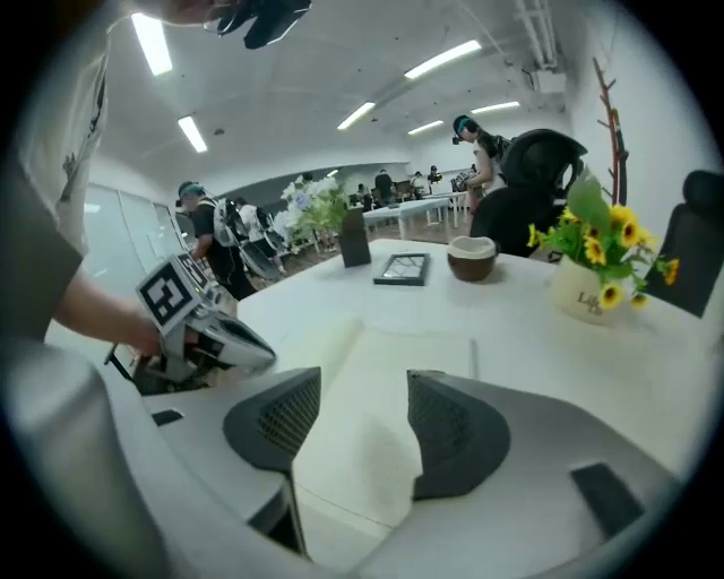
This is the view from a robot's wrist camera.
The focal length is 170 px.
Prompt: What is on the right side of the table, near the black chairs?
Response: A cream pot of yellow sunflowers.

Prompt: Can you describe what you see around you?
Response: I'm over a white table in a bright room with strip lights on the ceiling, and my two dark gripper jaws are open in front of me. On the table are a pale sheet or open book, a dark-framed item, a brown and white container and some flowers. Several people are in the background, and someone close by on the left holds another device with a black-and-white marker on it.

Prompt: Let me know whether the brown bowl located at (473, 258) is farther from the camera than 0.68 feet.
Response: yes

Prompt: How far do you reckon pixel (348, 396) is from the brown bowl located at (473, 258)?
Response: around 0.9 feet

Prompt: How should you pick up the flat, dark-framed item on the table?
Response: Grip it gently by its frame edges, keeping off the middle.

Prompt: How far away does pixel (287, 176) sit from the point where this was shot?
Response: around 12.6 feet

